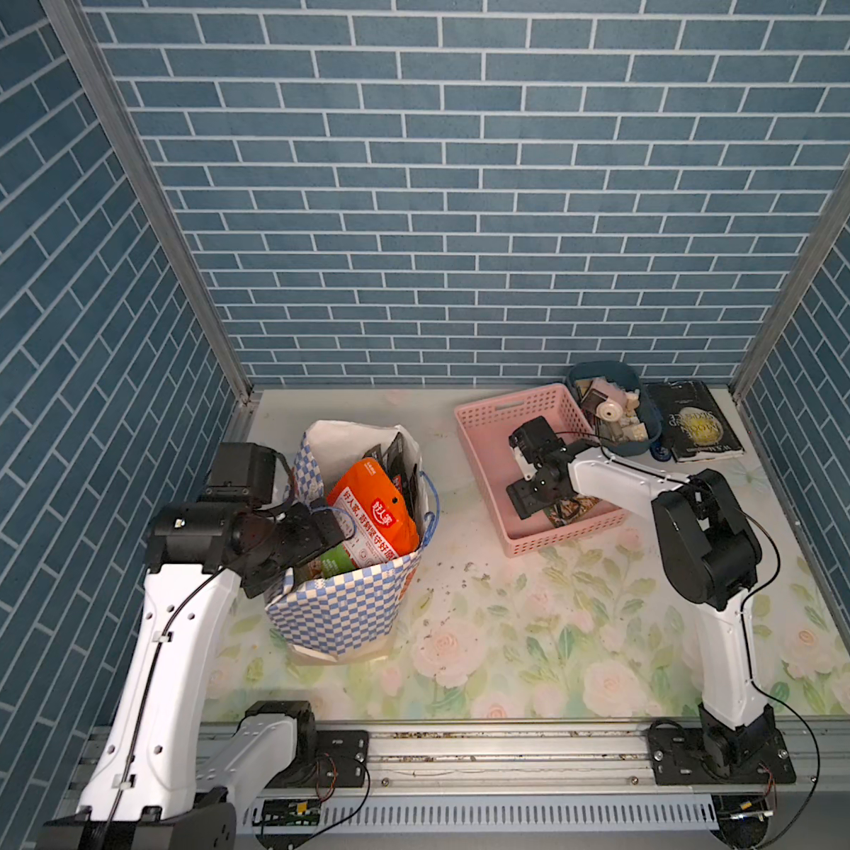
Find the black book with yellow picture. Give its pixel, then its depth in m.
(692, 426), 1.145 m
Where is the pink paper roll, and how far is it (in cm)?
(610, 411), 110.6 cm
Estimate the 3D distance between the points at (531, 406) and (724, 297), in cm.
45.8
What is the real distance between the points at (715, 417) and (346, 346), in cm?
84.7
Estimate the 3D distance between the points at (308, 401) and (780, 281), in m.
1.05
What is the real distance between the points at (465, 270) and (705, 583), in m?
0.73
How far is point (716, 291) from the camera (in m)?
1.07
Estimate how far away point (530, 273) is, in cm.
104.7
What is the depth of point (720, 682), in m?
0.63
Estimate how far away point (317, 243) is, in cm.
99.3
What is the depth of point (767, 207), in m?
0.95
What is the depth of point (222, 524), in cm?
45.9
